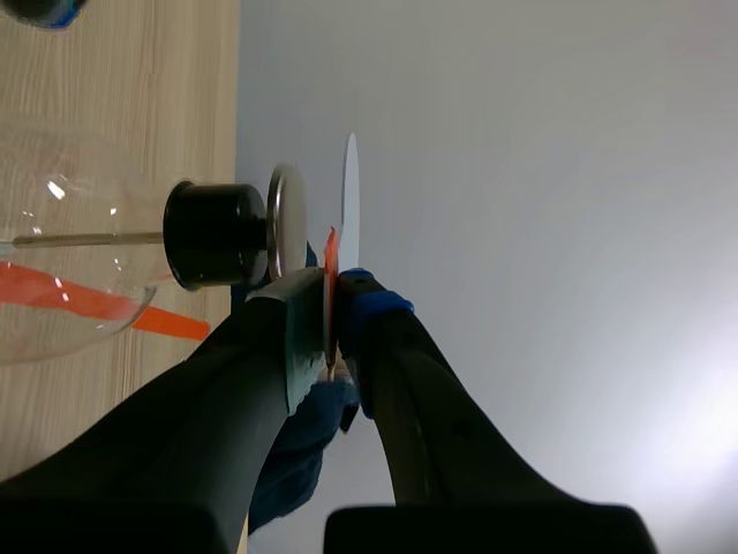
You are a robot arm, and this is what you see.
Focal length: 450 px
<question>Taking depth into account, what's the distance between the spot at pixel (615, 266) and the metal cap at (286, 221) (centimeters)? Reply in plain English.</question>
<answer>In the real scene, the spot at pixel (615, 266) and the metal cap at (286, 221) are separated by 105.6 centimeters, point to point.</answer>
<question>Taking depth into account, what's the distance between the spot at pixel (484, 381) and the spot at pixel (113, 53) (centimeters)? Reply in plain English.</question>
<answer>In the real scene, the spot at pixel (484, 381) and the spot at pixel (113, 53) are separated by 108.6 centimeters, point to point.</answer>
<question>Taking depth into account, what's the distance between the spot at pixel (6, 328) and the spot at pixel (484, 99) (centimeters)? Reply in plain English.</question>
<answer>In the real scene, the spot at pixel (6, 328) and the spot at pixel (484, 99) are separated by 79.7 centimeters, point to point.</answer>
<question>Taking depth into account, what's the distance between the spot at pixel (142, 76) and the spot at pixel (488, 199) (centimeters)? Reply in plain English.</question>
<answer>In the real scene, the spot at pixel (142, 76) and the spot at pixel (488, 199) are separated by 70.5 centimeters, point to point.</answer>
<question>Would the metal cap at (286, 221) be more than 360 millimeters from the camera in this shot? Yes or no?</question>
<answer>No.</answer>
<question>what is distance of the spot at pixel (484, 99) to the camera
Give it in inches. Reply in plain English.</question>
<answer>The estimated depth of the spot at pixel (484, 99) from the camera is 32.6 inches.</answer>
